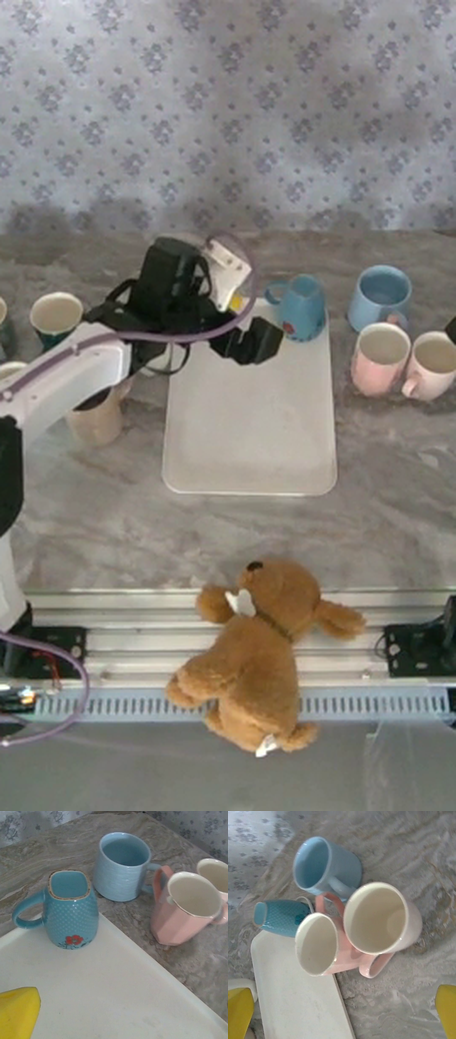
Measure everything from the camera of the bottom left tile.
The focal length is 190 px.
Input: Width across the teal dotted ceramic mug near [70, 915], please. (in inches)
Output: about 3.7 inches
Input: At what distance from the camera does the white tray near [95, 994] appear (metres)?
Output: about 0.270 metres
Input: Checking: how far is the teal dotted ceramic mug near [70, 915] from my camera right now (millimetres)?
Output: about 233 millimetres
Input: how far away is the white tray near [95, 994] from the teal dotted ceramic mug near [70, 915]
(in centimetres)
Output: about 12.0 centimetres
